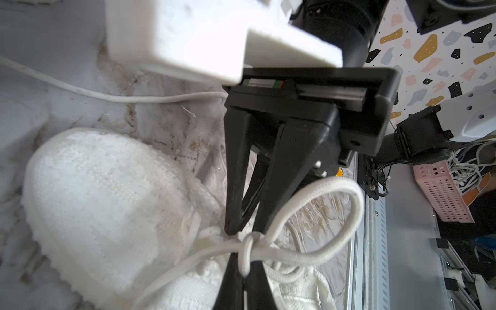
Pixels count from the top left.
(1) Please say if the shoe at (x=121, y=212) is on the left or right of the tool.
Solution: Left
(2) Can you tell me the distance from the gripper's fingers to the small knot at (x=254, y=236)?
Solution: 2.2 cm
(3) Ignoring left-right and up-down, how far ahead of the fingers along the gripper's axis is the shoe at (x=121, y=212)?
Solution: 1.7 cm
